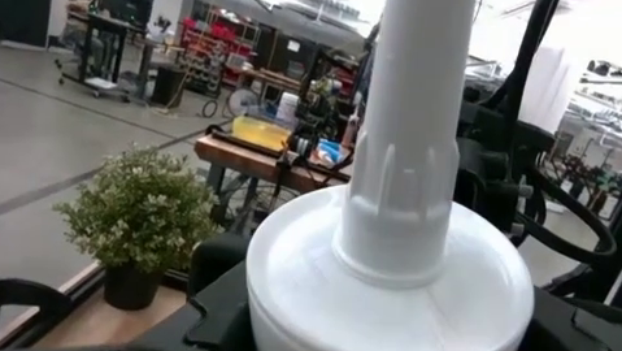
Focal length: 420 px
The depth of the surface at (249, 198) is 2.80 m.
Looking through the camera, the surface at (413, 95) is about 0.07 m away.
The camera sees the surface at (179, 284) at a depth of 0.09 m.
The surface at (109, 116) is at a depth of 4.39 m.
